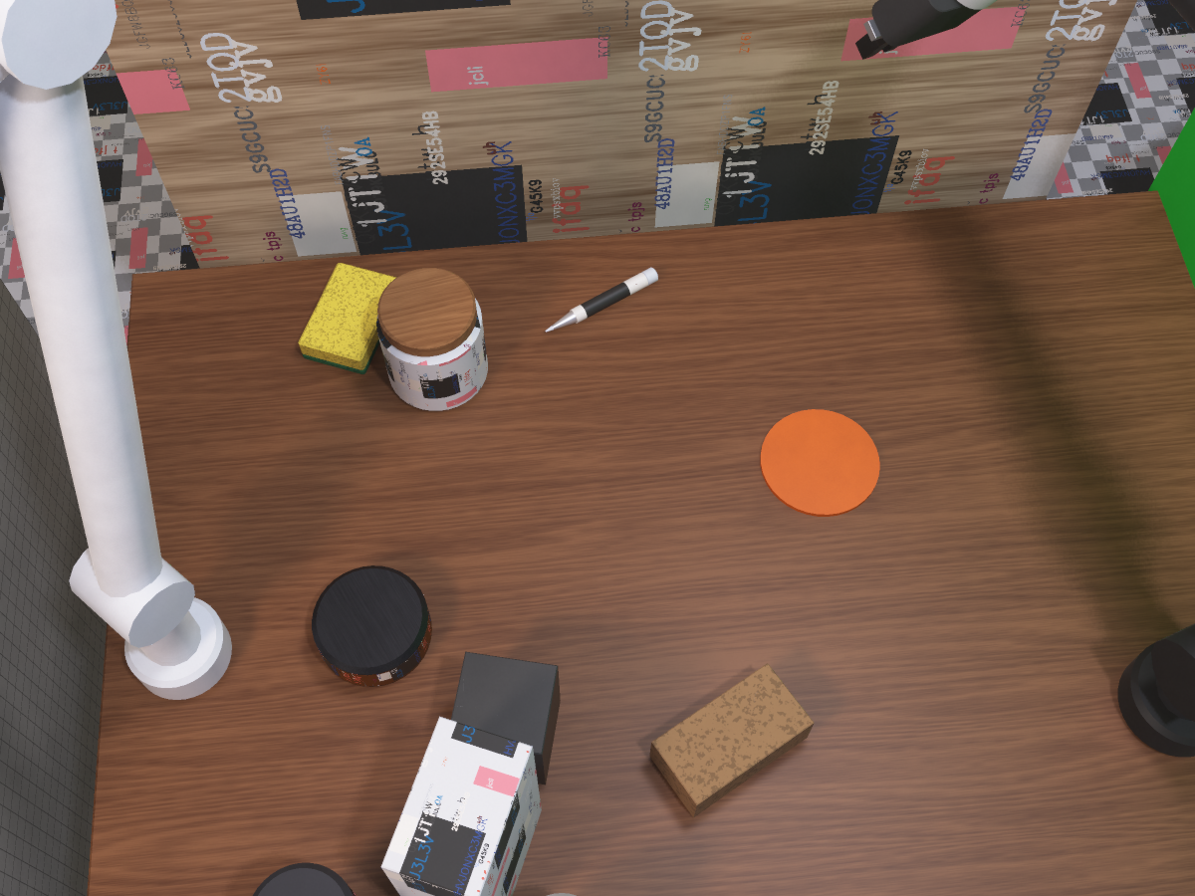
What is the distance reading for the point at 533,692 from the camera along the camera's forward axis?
0.92 metres

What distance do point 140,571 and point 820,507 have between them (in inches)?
20.06

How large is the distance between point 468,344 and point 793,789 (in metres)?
0.41

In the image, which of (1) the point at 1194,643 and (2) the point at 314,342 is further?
(2) the point at 314,342

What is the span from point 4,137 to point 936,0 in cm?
62.3

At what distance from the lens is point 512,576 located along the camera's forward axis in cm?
104.2

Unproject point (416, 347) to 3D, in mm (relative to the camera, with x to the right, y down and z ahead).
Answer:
(-137, -76, 1028)

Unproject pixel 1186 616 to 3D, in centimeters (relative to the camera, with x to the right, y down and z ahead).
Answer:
(44.6, 12.8, 102.8)

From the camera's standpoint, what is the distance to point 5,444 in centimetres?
115.9

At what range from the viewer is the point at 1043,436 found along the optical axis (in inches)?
43.37

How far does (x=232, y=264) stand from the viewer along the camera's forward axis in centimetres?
148.0

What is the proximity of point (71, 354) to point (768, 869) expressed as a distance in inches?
22.45

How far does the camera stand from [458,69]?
125.8 centimetres

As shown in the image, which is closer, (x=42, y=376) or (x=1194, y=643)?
(x=1194, y=643)

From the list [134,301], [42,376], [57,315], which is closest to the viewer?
[57,315]

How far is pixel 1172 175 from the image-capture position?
46.95 inches

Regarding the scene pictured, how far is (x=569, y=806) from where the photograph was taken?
0.96 meters
